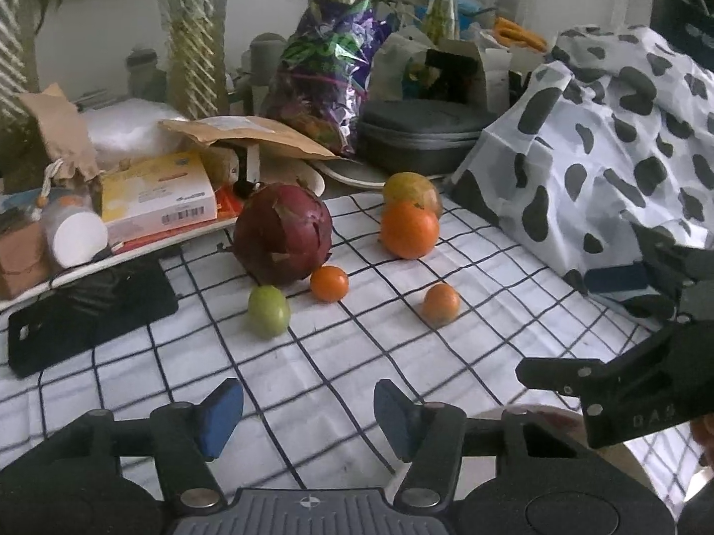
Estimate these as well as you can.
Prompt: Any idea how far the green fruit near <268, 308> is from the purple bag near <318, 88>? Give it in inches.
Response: 11.3

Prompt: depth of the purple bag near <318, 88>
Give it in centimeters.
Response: 38.1

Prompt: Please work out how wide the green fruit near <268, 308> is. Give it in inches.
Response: 1.1

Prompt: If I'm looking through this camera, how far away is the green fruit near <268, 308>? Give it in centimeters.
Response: 24.7

